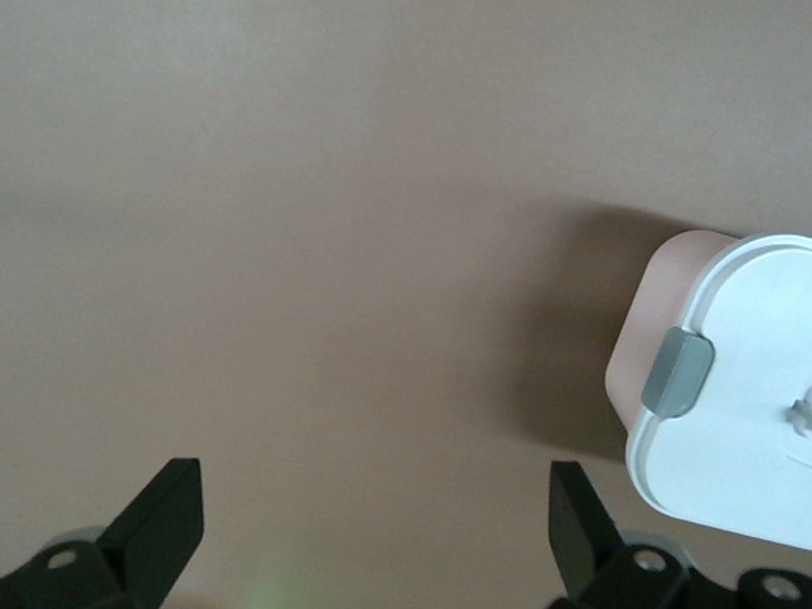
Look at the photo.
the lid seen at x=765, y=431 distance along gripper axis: 27.2 cm
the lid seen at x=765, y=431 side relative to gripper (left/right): right
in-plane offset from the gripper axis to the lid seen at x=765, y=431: 27.6 cm right, then 8.4 cm down
